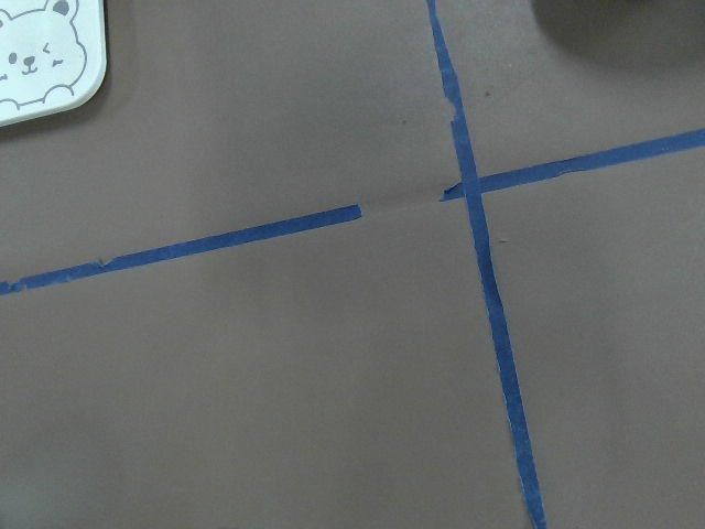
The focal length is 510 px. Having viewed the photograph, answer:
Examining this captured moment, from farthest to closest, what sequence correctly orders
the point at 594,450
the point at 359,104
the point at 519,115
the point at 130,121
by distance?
the point at 130,121
the point at 359,104
the point at 519,115
the point at 594,450

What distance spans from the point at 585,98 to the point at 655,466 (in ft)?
0.72

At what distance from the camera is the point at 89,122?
0.39 meters

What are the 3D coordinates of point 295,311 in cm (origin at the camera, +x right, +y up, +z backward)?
(-3.9, -3.2, -33.9)

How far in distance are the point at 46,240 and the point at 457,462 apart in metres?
0.33

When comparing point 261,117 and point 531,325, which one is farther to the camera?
point 261,117

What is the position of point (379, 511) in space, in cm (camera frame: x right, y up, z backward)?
(1.6, -15.4, -31.6)

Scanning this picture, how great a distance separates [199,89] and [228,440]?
247 millimetres

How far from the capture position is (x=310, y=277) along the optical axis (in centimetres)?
33.9

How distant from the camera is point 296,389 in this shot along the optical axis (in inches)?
13.14

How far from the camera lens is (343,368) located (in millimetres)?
329

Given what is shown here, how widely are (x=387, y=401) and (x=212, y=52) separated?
0.903 feet

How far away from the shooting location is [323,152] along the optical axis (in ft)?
1.13

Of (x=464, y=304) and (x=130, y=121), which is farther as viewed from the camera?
(x=130, y=121)

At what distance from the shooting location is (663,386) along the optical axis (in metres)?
0.29

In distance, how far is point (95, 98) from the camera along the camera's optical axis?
0.39m

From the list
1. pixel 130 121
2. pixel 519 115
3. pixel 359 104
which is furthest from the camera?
pixel 130 121

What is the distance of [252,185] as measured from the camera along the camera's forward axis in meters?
0.35

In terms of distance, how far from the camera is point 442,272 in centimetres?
32.2

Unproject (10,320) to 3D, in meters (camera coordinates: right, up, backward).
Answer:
(-0.259, -0.043, -0.383)

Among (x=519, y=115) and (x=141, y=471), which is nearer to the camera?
(x=519, y=115)

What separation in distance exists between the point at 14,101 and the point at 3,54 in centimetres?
4.4

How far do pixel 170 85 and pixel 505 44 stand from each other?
0.24 m
